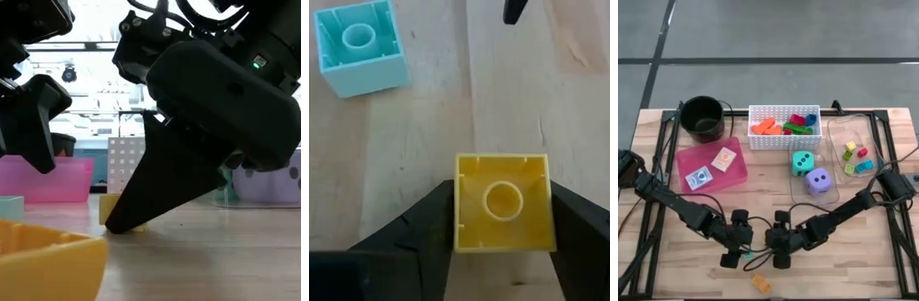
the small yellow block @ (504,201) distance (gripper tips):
0.015 m
